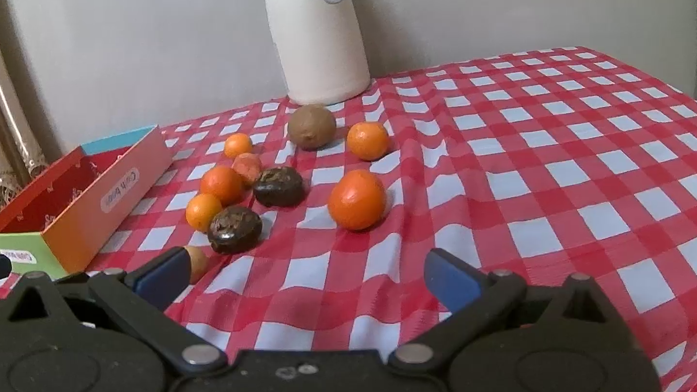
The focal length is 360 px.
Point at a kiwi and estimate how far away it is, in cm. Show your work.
Location: (312, 126)
Edge pixels: (287, 127), (336, 127)
Apparent size = 336 - 287 = 49 px
Real size ≈ 5.2 cm
Depth = focal length * real size / apparent size = 360 * 5.2 / 49 = 38.2 cm
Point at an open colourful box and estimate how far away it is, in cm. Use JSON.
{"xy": [90, 220], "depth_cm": 29.7}
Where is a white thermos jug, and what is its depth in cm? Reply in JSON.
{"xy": [316, 16], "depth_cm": 44.0}
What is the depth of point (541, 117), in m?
0.312
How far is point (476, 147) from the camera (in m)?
0.297
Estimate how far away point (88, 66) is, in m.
0.639
